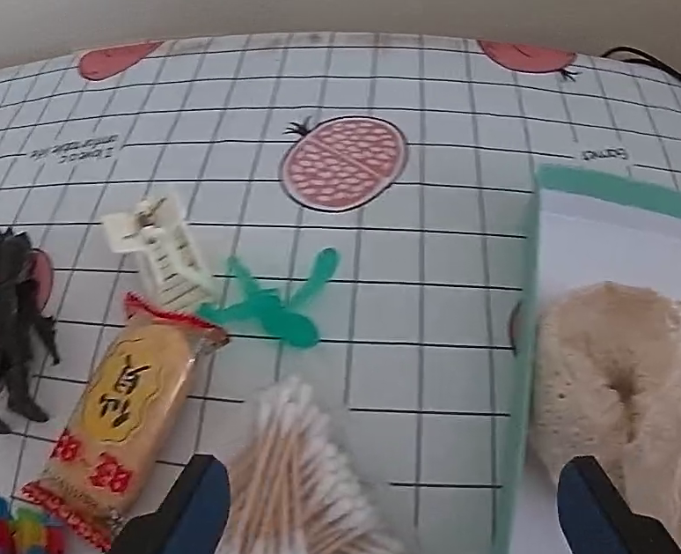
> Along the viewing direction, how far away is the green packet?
Not in this picture.
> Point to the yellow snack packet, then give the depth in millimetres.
<125, 412>, 180 mm
